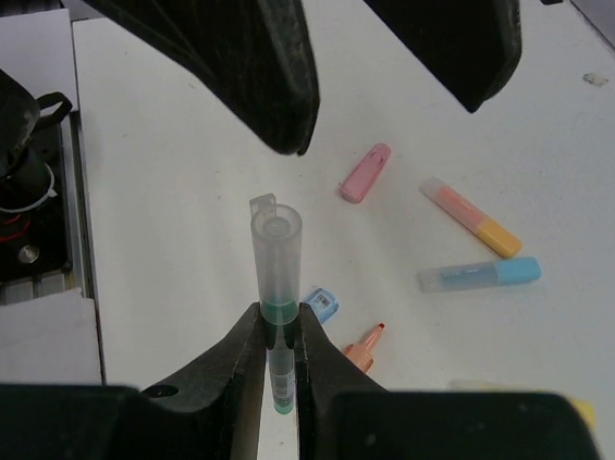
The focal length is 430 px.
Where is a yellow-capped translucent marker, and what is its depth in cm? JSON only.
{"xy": [491, 233], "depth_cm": 43.3}
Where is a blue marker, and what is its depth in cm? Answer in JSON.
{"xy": [513, 271], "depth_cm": 41.5}
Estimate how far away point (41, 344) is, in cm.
38.3
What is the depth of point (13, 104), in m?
0.343
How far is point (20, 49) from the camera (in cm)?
53.9
